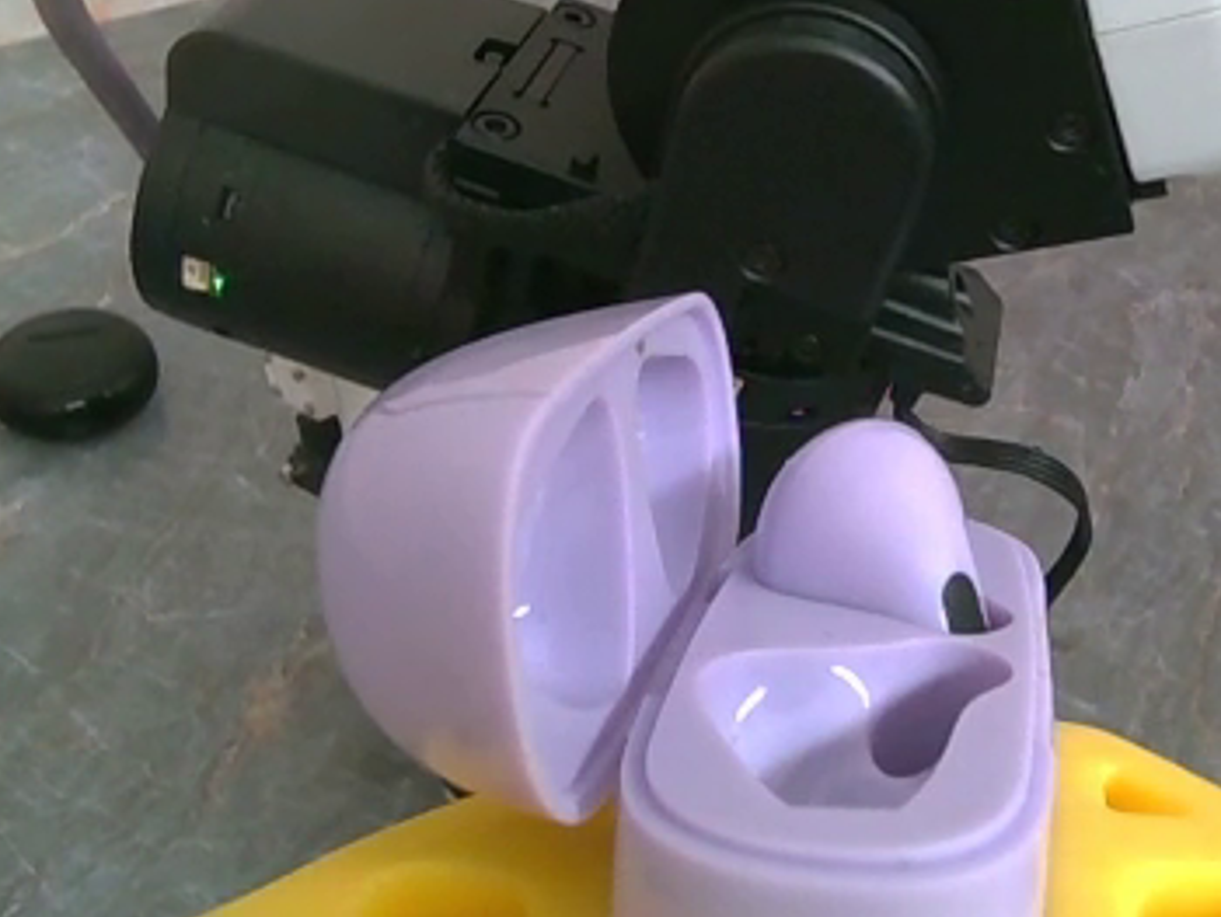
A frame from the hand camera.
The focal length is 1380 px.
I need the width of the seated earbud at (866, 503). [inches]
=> 0.5 in
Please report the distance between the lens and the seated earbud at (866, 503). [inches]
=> 3.1 in
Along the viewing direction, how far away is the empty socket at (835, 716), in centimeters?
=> 7.1 cm
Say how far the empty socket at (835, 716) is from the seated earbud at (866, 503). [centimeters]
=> 1.3 cm
